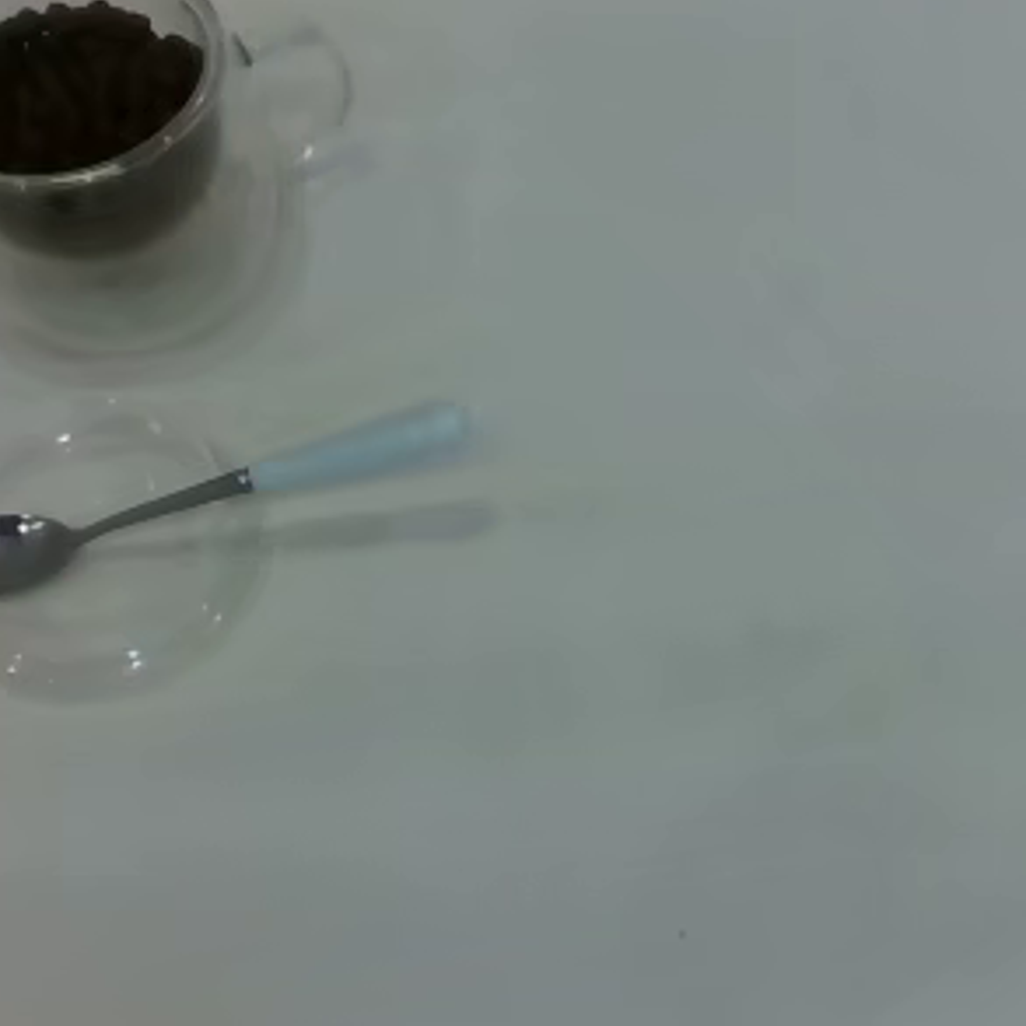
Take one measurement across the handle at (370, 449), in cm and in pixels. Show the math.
Real size ≈ 6.0 cm
Endpoints: (257, 484), (468, 420)
Size in the image = √((468 - 257)² + (484 - 420)²) = 220 px
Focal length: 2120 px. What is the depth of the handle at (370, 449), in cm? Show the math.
Depth = focal length × real size / size in the image = 2120 × 6.0 / 220 = 57.8 cm
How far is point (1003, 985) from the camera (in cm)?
50.2
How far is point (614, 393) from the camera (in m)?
0.597
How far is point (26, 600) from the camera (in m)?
0.566
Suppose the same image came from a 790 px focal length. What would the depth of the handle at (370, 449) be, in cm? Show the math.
Depth = focal length × real size / size in the image = 790 × 6.0 / 220 = 21.5 cm
